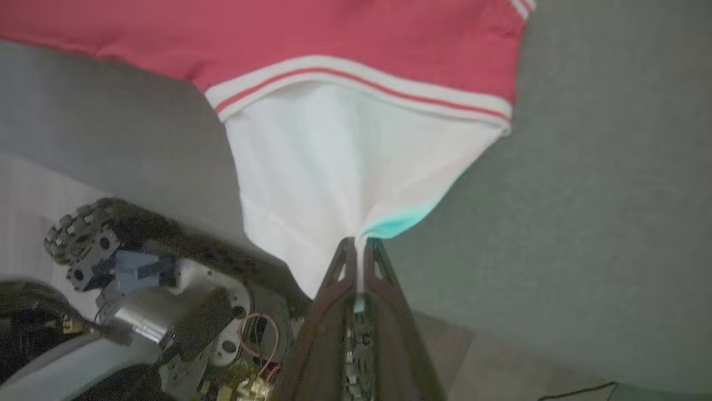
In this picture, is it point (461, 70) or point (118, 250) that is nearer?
point (461, 70)

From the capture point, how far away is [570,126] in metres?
0.177

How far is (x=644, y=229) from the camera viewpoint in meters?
0.179

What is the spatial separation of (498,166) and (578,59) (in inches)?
3.23

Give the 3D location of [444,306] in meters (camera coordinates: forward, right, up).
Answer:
(0.223, 0.071, -0.068)

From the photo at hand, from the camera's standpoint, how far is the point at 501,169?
7.42 inches

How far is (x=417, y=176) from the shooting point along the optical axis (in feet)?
0.472

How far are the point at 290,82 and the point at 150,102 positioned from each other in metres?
0.157

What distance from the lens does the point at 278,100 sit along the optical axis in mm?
155

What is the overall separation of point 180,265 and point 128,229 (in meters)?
0.143

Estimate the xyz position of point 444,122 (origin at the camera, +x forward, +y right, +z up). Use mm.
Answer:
(155, 50, 57)

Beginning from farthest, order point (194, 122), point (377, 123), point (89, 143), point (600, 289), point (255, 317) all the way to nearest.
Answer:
point (255, 317)
point (89, 143)
point (194, 122)
point (600, 289)
point (377, 123)

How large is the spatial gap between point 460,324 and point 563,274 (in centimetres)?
8.4

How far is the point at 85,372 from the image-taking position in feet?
0.683

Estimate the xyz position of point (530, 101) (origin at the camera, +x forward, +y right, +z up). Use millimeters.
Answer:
(178, 115, 80)

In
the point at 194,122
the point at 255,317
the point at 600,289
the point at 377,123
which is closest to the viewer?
the point at 377,123

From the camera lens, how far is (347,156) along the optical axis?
0.141 metres

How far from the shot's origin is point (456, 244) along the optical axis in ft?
0.676

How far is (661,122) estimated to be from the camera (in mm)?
168

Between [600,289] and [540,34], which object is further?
[600,289]

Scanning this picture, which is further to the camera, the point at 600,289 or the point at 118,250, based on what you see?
the point at 118,250

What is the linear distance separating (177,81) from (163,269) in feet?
1.380

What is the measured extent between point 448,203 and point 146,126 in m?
0.261
